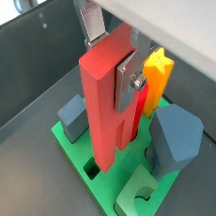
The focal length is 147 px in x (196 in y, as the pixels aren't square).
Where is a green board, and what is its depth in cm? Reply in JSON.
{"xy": [79, 148], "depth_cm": 29.5}
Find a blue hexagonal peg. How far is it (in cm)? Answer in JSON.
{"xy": [179, 136], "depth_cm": 19.4}
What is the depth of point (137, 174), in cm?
22.4
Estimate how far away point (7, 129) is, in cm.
36.8
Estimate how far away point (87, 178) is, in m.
0.271
